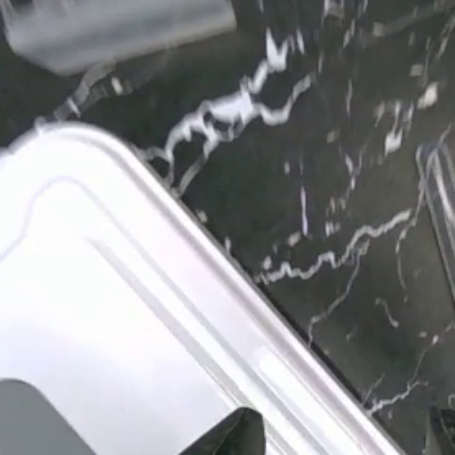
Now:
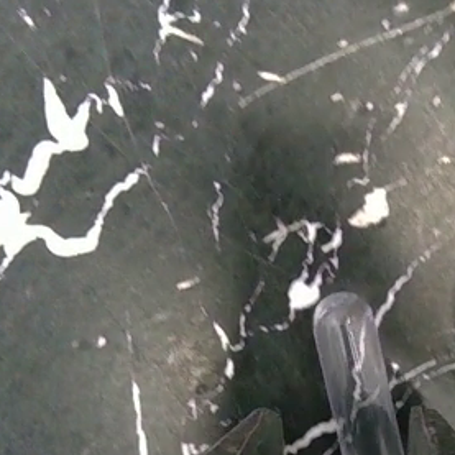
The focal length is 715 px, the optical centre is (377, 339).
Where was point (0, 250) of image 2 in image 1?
[239, 121]
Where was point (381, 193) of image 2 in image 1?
[434, 87]
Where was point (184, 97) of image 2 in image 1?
[335, 41]
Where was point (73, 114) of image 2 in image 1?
[279, 50]
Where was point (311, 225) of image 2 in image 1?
[397, 107]
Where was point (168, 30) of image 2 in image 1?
[328, 9]
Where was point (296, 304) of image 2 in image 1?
[388, 149]
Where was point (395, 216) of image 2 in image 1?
[440, 100]
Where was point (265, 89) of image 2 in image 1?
[374, 38]
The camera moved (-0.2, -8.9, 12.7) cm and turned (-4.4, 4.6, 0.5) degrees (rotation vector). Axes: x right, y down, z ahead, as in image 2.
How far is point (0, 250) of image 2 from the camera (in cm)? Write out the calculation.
Match in image 1: (239, 121)
Lens distortion: small
Without the rotation = (239, 121) rotated by (4.4, -4.6, -0.5) degrees = (171, 56)
Shift in y = 56 − 250 = -194 px
Pixels from centre = 56 − 339 = -283 px
Depth = (focal length × move down − pixels from centre × move ahead) / shift = (715 × (-8.9) − (-283) × 12.7) / (-194) = (-6363.5 − (-3594.1)) / (-194) = -2769.4 / (-194) = 14.3 cm
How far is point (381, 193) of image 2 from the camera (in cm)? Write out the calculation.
Match in image 1: (434, 87)
Lens distortion: small
Without the rotation = (434, 87) rotated by (4.4, -4.6, -0.5) degrees = (375, 24)
Shift in y = 24 − 193 = -169 px
Pixels from centre = 24 − 339 = -315 px
Depth = (focal length × move down − pixels from centre × move ahead) / shift = (715 × (-8.9) − (-315) × 12.7) / (-169) = (-6363.5 − (-4000.5)) / (-169) = -2363 / (-169) = 14.0 cm
